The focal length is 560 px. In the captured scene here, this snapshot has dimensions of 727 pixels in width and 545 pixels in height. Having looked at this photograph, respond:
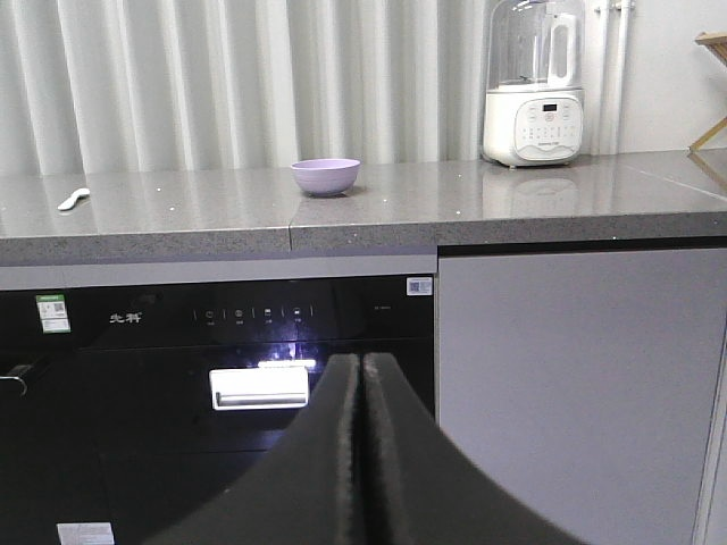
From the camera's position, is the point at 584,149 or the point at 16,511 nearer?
the point at 16,511

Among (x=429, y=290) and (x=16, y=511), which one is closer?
(x=429, y=290)

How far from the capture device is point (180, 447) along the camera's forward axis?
38.81 inches

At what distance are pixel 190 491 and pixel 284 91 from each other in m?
0.929

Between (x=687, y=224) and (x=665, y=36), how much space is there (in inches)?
29.52

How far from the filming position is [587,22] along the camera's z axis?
1336mm

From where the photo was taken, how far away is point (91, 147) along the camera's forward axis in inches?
57.84

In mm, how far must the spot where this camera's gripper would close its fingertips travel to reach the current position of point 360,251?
748

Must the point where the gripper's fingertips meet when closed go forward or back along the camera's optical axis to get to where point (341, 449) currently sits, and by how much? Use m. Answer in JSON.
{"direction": "back", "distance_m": 0.040}

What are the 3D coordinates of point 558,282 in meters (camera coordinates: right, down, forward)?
(0.301, 0.043, 0.873)

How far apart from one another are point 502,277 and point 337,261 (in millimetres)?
256

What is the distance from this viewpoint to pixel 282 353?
0.929 m

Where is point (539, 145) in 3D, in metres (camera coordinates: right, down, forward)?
(0.381, -0.235, 1.226)

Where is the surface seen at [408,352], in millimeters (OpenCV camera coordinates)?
(75, 162, 925)

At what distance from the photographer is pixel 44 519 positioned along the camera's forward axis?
3.388 feet

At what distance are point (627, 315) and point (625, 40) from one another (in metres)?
0.782

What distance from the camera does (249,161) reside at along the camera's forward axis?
4.860 feet

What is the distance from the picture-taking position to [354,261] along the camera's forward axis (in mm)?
875

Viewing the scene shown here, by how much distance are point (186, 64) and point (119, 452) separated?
35.95 inches

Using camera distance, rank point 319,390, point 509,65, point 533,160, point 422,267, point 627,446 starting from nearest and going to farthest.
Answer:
point 319,390 → point 422,267 → point 627,446 → point 533,160 → point 509,65

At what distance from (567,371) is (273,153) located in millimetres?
926

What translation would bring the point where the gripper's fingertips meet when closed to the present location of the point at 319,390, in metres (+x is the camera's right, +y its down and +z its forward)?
(-0.008, -0.006, -0.022)

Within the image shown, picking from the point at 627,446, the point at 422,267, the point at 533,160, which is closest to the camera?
the point at 422,267

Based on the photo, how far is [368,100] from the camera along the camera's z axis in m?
1.440

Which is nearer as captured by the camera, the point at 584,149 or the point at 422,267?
the point at 422,267

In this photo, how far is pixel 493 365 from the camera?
0.922m

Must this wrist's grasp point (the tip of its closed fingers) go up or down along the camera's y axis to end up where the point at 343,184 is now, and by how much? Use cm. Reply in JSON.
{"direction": "up", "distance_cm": 15.9}
